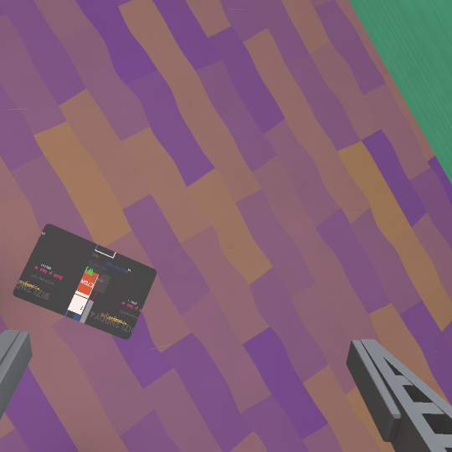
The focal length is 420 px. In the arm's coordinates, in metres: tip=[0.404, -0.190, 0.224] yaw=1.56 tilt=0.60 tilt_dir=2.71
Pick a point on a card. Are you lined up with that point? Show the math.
Card: at (85, 282)
Where the gripper would land if lowered vertically: (107, 296)
Offset right in the picture ≈ -0.015 m
Offset up in the picture ≈ 0.010 m
Picture right, in the arm's axes = (cos(yaw), sin(yaw)) = (cos(1.56), sin(1.56)) = (0.011, 1.000)
Picture up, in the arm's axes = (-sin(yaw), cos(yaw)) = (-1.000, 0.011)
Move = offset right · picture right + offset up · picture up = -0.015 · (0.011, 1.000) + 0.010 · (-1.000, 0.011) = (-0.010, -0.015) m
Goal = tip + move = (0.404, -0.190) + (-0.010, -0.015) = (0.394, -0.205) m
Distance to move = √((-0.010)² + (-0.015)²) = 0.018 m
Lined up (within 0.02 m)? 0.018 < 0.02, so yes
